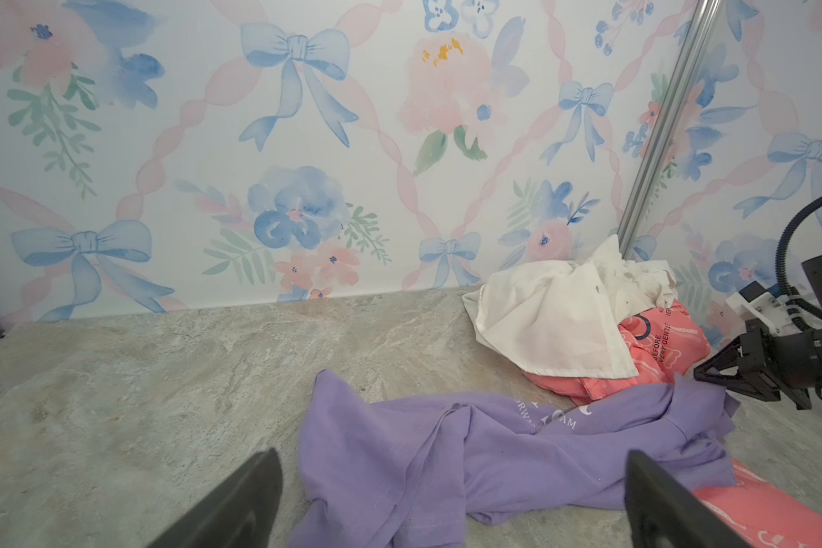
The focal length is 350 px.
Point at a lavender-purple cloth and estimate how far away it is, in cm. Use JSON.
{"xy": [413, 463], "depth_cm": 33.0}
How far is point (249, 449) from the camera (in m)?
0.370
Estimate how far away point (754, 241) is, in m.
0.709
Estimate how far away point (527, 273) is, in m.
0.603
